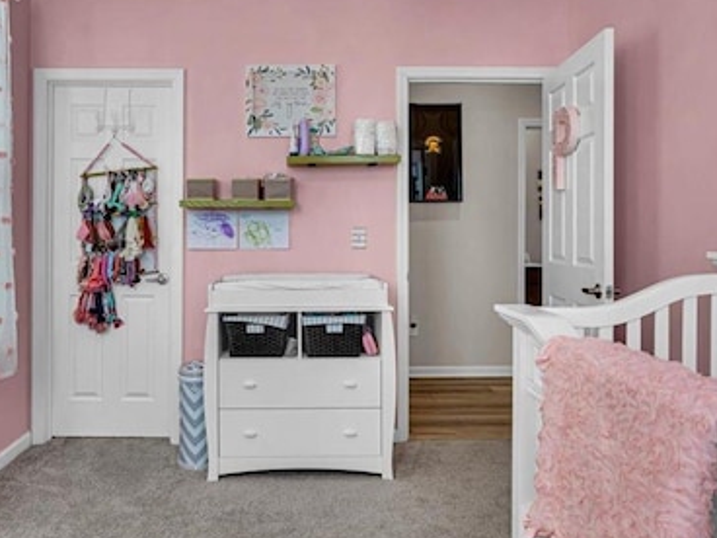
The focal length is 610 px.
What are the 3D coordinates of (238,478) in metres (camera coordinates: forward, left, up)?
(2.73, 0.54, -0.92)

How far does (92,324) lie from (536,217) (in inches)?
130

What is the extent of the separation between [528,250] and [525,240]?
10 centimetres

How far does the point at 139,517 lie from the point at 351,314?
1.17 meters

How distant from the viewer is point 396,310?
3.26 m

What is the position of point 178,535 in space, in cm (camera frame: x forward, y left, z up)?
(221, 65, -95)

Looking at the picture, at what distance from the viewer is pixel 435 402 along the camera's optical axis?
4.07m

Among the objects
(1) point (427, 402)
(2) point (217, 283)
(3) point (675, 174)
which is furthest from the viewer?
(1) point (427, 402)

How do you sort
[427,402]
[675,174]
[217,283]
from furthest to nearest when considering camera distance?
[427,402], [217,283], [675,174]

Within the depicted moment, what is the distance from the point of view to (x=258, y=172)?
3145 millimetres

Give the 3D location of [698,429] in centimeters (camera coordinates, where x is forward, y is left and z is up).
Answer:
(104, -53, -25)

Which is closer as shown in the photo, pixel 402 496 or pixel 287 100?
pixel 402 496

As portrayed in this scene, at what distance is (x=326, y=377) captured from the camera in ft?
8.99

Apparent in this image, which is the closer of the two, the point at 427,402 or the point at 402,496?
the point at 402,496

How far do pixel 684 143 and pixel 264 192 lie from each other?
183 centimetres

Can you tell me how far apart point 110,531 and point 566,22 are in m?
3.17

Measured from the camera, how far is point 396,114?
10.5ft

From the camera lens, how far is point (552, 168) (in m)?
2.96

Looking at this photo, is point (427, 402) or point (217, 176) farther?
point (427, 402)

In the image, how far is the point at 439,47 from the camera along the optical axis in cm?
320

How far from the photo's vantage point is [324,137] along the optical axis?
3.17 m

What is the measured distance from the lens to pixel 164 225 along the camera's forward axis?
3162 mm

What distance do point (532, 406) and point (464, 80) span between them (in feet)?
6.51
